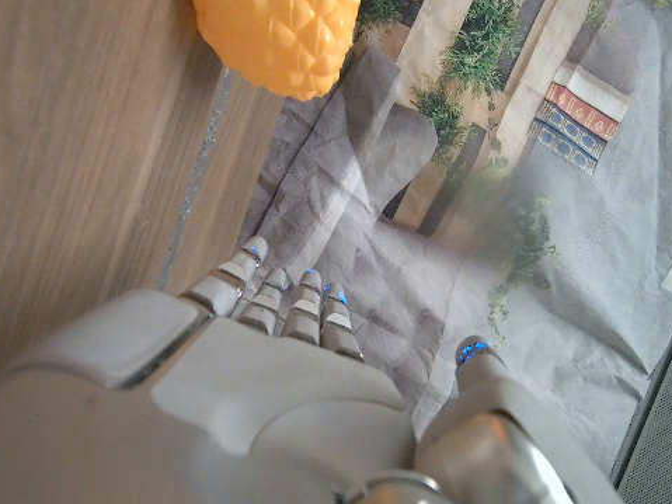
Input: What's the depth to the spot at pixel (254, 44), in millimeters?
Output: 176 mm.
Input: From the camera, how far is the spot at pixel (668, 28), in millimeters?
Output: 571 mm.
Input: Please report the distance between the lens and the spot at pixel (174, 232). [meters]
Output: 0.269 m.
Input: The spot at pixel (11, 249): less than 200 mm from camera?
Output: Yes.
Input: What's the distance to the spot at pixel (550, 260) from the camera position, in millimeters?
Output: 564 mm.
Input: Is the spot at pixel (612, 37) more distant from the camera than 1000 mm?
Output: No.
